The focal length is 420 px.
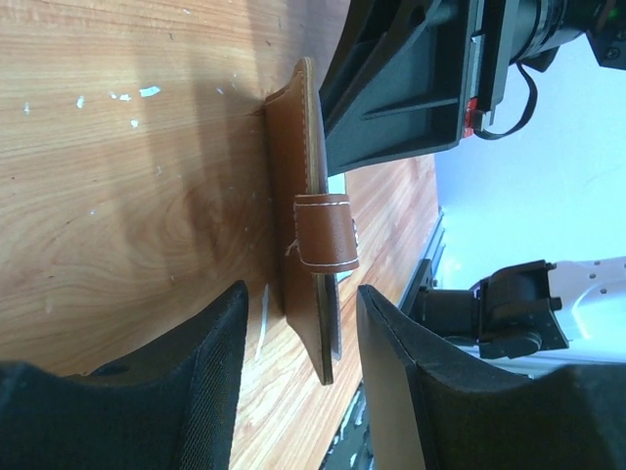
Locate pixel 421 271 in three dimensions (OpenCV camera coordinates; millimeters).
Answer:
(134, 46, 526)

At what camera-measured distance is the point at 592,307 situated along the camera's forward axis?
1.228 feet

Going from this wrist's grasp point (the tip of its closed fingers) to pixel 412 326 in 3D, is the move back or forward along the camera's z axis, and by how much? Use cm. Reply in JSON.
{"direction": "back", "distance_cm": 4.5}

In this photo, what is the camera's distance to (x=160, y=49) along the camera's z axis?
0.137m

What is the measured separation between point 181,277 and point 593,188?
70.5 cm

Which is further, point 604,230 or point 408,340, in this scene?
point 604,230

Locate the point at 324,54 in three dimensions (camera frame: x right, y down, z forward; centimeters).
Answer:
(0.7, -11.2, 26.4)

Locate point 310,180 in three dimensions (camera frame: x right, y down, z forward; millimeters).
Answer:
(-1, -18, 144)

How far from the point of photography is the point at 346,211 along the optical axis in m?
0.141

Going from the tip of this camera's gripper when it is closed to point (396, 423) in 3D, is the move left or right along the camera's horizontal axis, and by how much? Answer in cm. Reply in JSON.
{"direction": "right", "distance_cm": 2.1}

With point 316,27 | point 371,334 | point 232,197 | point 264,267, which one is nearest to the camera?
point 371,334

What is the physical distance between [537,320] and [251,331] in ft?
1.057

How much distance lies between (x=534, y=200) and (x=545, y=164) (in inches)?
2.34

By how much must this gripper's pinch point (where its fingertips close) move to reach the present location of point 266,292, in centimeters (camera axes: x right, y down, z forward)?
(-1.9, 0.6, 4.6)

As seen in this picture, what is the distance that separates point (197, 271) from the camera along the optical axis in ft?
0.495

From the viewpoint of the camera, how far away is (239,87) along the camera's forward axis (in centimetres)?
17.7

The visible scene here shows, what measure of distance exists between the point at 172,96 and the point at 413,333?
0.108m

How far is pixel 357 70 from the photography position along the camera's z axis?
0.660 ft

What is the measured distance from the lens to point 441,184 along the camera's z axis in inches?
29.18

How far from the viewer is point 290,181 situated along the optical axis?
6.71 inches

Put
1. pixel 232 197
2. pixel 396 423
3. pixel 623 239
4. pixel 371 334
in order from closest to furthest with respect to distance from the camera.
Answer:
1. pixel 396 423
2. pixel 371 334
3. pixel 232 197
4. pixel 623 239

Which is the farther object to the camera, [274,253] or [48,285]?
[274,253]

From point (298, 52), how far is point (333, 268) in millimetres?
147

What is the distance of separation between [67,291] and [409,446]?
3.48 inches

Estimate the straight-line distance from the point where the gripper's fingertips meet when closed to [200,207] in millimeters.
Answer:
49

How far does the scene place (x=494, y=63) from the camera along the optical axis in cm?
19.9

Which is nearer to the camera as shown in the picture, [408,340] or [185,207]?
[408,340]
